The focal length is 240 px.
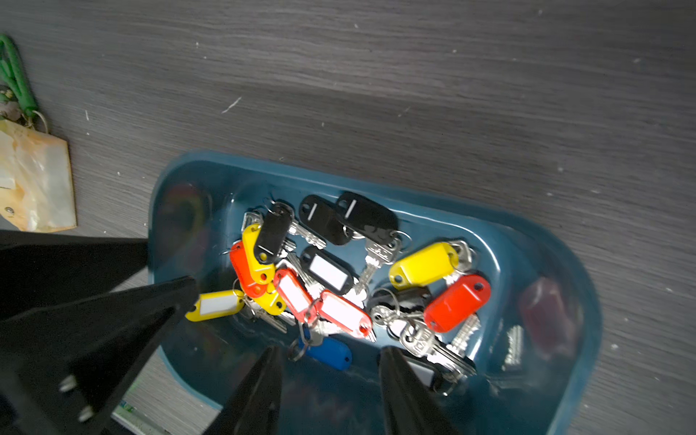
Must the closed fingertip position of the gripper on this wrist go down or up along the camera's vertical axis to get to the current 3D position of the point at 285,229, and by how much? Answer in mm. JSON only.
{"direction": "up", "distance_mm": 43}

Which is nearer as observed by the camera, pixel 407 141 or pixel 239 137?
pixel 407 141

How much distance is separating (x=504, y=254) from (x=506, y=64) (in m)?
0.106

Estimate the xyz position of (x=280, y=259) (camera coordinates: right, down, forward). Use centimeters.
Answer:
(-4.6, 3.1, 19.4)

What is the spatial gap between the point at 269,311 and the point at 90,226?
10.37 inches

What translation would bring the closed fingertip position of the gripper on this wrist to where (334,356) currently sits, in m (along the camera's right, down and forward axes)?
(-0.003, 0.055, 0.104)

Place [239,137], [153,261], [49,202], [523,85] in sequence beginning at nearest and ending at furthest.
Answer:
[523,85] < [153,261] < [239,137] < [49,202]

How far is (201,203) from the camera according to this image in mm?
182

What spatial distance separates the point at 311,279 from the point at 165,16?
24.4 centimetres

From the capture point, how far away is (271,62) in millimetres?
186

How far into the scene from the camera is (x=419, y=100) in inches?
6.27

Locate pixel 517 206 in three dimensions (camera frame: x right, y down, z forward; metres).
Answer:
(0.112, -0.007, 0.152)

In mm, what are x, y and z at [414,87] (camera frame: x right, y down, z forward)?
(50, -80, 159)

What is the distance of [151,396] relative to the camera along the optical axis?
1.021 ft

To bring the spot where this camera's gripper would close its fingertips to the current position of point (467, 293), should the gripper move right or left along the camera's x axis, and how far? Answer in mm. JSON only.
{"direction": "right", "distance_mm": 83}

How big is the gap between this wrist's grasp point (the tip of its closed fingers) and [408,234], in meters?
0.099

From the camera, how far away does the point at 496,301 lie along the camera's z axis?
0.161 meters

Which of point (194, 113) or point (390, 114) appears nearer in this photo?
point (390, 114)

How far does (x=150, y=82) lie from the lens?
22.7cm

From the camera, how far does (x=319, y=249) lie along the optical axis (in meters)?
0.188

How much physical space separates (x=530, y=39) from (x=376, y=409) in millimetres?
243

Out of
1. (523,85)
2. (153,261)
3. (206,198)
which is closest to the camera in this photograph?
(523,85)

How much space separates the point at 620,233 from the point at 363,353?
0.582ft

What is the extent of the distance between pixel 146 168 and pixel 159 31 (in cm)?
11.7

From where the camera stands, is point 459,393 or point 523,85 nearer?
point 523,85

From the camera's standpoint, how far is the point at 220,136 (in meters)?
0.213

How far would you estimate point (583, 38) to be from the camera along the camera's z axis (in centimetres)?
13.0
